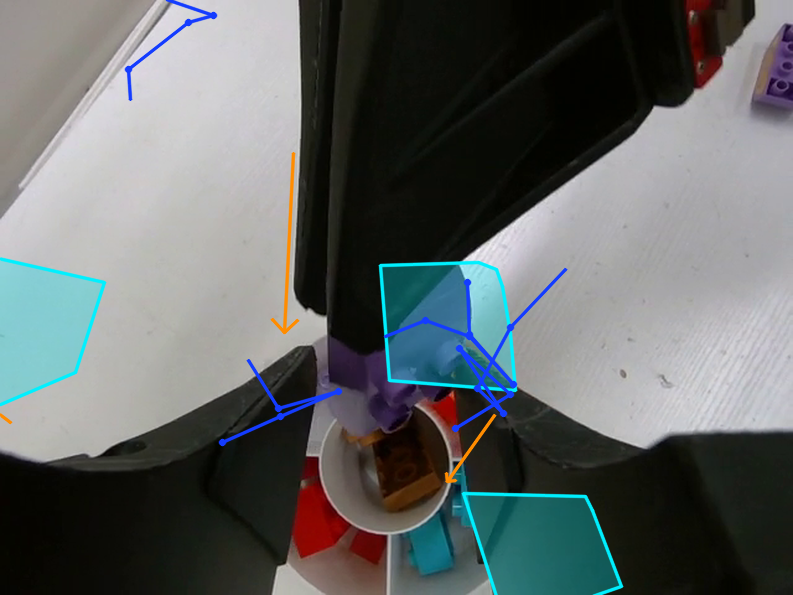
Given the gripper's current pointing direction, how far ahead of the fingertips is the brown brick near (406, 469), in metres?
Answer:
about 0.012 m
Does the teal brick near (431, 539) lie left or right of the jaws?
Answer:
right
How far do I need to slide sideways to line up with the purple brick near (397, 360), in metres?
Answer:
right 0.005 m
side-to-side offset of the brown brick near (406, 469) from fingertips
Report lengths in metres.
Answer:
right 0.010 m
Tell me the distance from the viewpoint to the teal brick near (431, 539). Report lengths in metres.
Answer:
about 0.264 m
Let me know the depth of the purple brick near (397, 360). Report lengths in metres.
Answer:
about 0.123 m
